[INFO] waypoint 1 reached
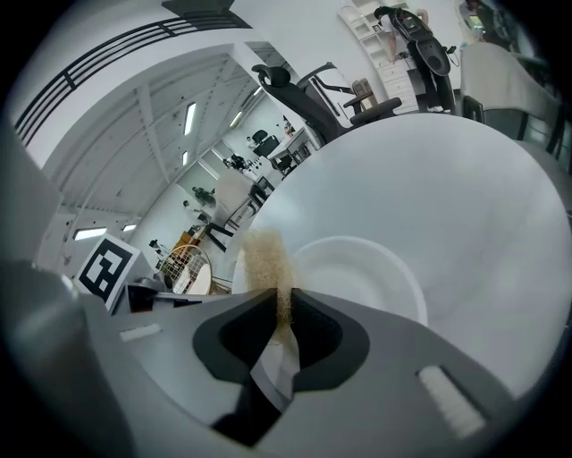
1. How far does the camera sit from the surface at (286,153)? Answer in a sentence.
The surface at (286,153) appears at a camera distance of 184.3 cm.
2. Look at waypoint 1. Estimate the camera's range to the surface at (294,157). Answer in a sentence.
From the look of it, the surface at (294,157) is 182.1 cm from the camera.
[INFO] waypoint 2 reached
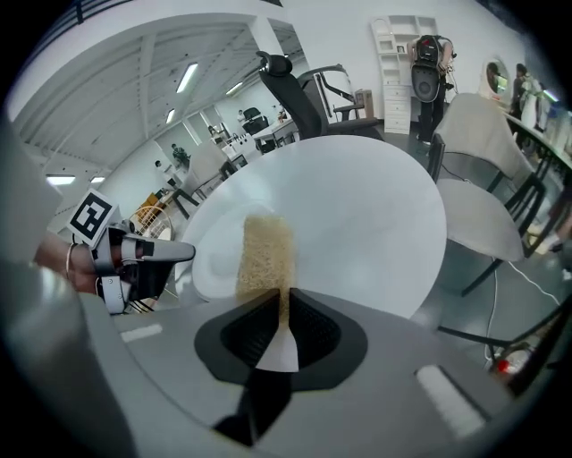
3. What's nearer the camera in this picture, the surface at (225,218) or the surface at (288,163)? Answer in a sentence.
Checking the surface at (225,218) against the surface at (288,163), the one with less depth is the surface at (225,218).
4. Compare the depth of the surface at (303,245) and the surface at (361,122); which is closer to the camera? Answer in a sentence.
For the surface at (303,245) versus the surface at (361,122), closer to the camera is the surface at (303,245).
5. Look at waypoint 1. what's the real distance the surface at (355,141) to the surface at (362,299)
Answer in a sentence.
The segment joining the surface at (355,141) and the surface at (362,299) has a length of 29.5 cm.
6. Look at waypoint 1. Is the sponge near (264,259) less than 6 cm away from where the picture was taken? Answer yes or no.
no
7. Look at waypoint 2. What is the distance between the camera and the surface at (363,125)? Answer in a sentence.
The depth at the surface at (363,125) is 47.7 cm.
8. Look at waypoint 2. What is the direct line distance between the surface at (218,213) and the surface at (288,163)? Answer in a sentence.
The vector from the surface at (218,213) to the surface at (288,163) has a length of 20.1 cm.
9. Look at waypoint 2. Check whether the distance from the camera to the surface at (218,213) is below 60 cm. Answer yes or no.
yes
